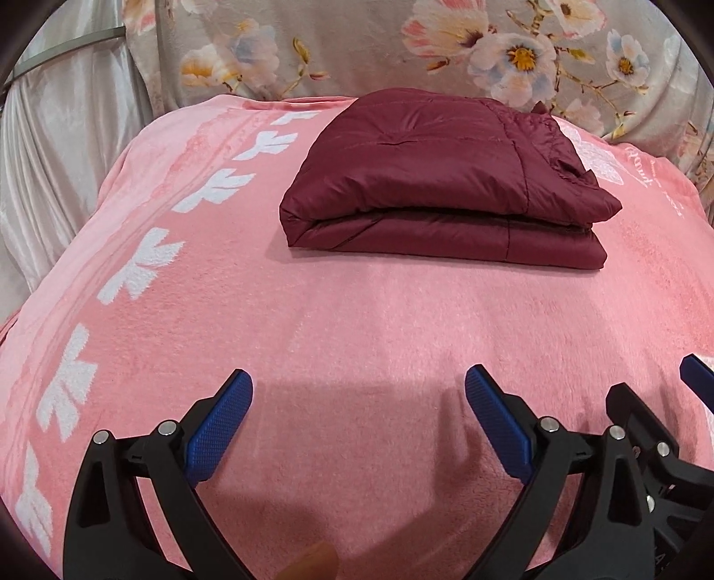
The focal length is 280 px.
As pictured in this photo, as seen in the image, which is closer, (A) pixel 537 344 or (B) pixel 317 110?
(A) pixel 537 344

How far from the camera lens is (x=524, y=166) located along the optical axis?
138 mm

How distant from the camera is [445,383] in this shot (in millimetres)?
119

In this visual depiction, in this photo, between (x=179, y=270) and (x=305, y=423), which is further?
(x=179, y=270)

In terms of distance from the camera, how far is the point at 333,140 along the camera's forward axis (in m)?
0.186

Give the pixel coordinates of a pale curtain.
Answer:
(58, 147)

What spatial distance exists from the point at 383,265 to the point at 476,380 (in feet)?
0.328

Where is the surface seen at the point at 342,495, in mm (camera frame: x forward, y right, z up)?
(89, -6, -84)

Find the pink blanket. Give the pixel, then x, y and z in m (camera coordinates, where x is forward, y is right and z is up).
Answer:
(357, 321), at (0.149, 0.000, -0.017)

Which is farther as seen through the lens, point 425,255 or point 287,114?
point 287,114

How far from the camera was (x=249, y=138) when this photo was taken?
1.382 ft

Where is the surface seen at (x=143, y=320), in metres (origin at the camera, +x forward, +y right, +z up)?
(0.163, -0.164, -0.023)

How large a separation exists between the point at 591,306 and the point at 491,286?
0.080 metres

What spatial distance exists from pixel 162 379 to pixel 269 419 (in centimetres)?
7.9

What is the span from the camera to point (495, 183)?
0.447 ft

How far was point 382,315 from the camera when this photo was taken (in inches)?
5.91

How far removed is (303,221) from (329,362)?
3.57 inches

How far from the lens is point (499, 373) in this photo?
118mm

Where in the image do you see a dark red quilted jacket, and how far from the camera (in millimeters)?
[437,179], 142 millimeters

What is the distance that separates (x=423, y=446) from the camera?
101 millimetres
